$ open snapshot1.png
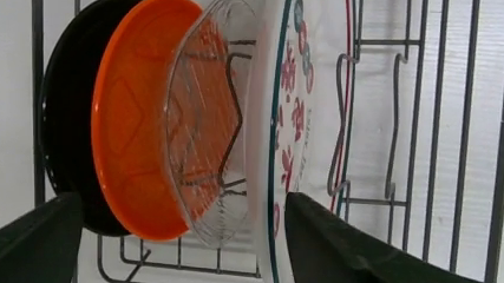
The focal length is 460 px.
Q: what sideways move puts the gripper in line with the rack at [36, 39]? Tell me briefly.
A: 8.9cm to the left, more or less.
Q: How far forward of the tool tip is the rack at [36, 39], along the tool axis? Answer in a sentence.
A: The rack at [36, 39] is 14.0cm ahead.
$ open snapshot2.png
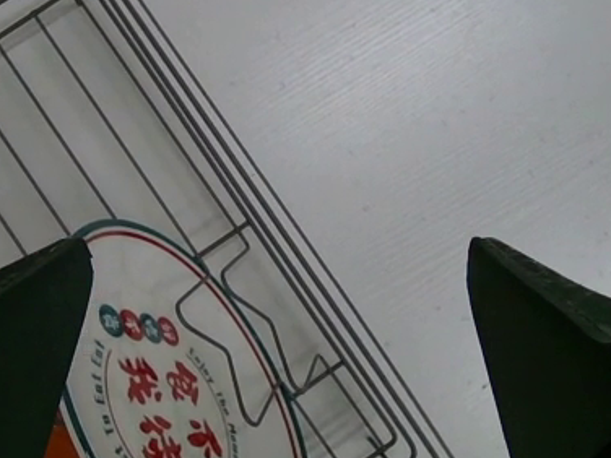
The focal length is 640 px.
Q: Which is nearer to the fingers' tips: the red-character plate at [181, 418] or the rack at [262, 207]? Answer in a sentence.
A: The red-character plate is nearest.
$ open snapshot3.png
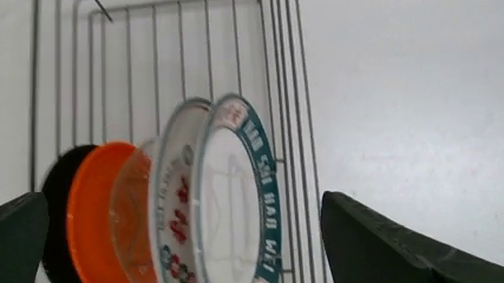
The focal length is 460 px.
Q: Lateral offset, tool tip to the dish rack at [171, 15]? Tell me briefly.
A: About 2.4cm to the left.
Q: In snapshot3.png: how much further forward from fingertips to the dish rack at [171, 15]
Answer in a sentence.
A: It's 38.0cm.
